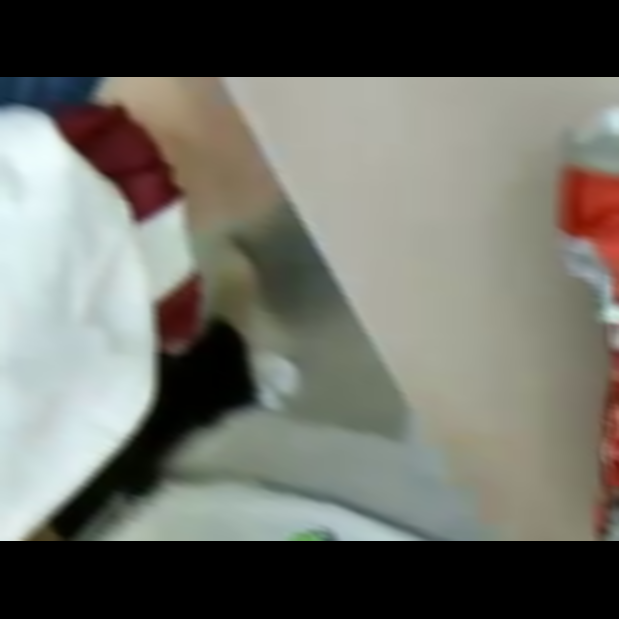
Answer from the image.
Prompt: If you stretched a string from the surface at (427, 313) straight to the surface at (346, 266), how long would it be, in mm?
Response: 26

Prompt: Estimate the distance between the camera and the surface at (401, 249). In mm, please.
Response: 231

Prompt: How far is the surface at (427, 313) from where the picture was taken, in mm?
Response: 235

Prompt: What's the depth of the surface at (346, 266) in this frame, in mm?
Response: 240

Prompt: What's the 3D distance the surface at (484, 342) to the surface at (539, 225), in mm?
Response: 37

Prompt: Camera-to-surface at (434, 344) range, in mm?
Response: 238

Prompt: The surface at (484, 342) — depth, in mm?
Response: 232

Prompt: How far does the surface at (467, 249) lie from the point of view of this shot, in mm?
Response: 223

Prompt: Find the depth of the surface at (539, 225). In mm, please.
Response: 214

